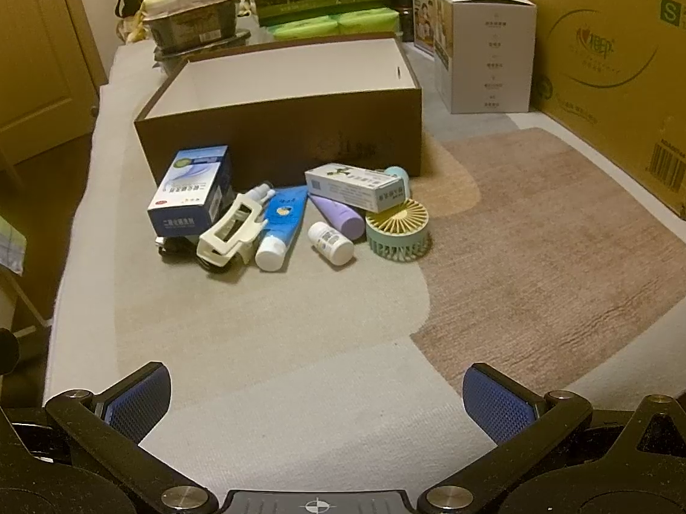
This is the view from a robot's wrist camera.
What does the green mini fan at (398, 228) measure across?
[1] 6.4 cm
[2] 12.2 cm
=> [1]
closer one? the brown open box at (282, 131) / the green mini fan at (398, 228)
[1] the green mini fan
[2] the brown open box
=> [1]
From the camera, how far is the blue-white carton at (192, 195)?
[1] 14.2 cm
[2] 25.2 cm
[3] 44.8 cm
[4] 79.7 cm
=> [3]
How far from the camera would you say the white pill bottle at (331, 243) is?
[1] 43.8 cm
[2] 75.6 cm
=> [1]
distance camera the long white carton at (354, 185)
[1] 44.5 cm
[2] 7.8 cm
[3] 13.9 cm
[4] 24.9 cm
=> [1]
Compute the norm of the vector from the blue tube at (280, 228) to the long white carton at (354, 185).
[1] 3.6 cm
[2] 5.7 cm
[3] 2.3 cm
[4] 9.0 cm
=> [4]
